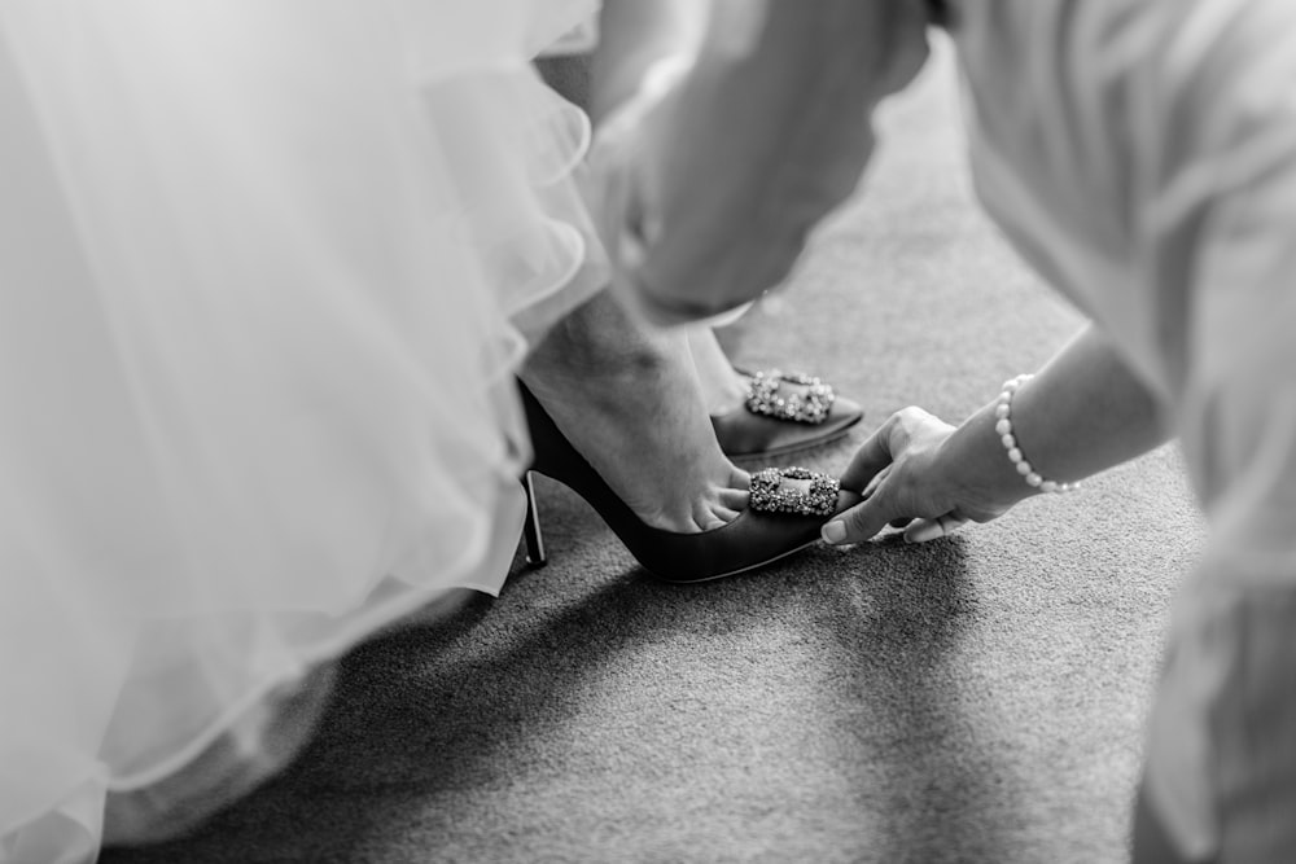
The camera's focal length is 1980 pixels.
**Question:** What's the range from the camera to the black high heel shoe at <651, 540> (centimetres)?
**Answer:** about 130 centimetres

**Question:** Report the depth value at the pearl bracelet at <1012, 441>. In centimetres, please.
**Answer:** about 114 centimetres

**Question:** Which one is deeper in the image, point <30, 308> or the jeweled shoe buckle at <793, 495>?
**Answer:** the jeweled shoe buckle at <793, 495>

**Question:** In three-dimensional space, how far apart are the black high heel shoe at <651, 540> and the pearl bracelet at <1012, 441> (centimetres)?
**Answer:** about 27 centimetres

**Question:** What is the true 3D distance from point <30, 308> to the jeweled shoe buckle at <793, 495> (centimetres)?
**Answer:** about 52 centimetres

